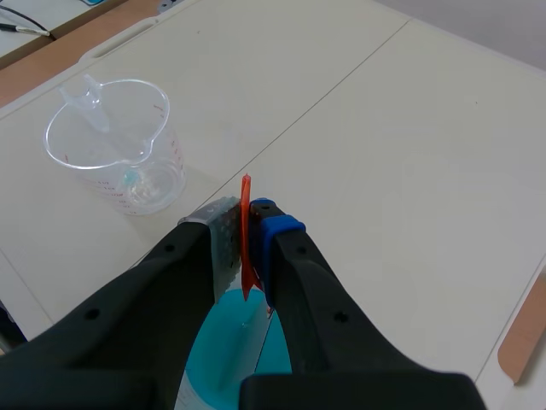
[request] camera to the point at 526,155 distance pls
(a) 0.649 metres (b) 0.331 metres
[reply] b
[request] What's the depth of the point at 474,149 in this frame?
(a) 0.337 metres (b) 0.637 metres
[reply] a
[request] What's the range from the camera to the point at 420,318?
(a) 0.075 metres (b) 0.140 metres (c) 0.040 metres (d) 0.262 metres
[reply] d
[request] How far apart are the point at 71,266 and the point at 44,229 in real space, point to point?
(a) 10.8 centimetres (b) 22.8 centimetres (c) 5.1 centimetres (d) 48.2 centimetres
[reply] c
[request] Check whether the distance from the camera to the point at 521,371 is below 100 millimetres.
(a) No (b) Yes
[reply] a
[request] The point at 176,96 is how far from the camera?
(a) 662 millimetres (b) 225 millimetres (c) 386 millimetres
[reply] c
